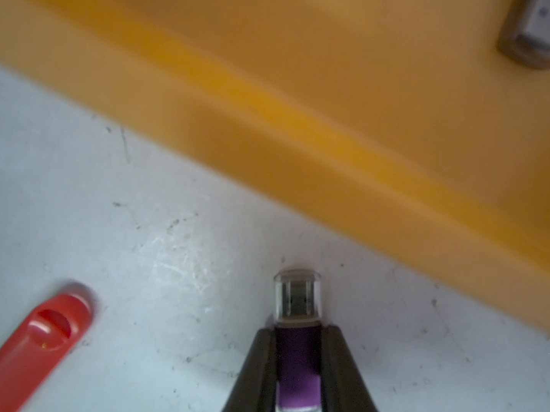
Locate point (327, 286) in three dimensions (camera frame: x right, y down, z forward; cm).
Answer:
(2.0, 2.8, 9.6)

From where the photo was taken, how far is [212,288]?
9.8cm

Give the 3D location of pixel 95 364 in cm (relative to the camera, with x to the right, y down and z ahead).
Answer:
(-6.6, 5.5, 10.4)

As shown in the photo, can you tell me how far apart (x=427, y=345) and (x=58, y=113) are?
5.95 inches

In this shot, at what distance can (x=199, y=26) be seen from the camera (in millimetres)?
79

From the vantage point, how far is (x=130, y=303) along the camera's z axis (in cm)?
9.9

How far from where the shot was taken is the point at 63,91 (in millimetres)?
86

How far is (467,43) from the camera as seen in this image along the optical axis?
0.075 m

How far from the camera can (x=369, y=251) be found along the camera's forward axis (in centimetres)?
9.3

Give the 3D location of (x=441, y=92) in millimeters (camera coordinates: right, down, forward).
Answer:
(54, -35, 78)

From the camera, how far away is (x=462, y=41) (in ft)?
0.247

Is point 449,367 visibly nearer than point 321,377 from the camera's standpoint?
No

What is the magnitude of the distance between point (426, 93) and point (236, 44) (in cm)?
6.2

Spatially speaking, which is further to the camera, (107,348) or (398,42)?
(107,348)

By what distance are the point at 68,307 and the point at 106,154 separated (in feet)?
0.166

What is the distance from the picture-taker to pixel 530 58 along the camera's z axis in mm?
71

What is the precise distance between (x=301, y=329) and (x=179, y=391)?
0.057m

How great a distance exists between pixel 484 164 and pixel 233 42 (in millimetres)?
91

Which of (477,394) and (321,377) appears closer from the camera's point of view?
(321,377)

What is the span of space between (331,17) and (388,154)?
4.4 centimetres

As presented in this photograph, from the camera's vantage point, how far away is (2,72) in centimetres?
8.6
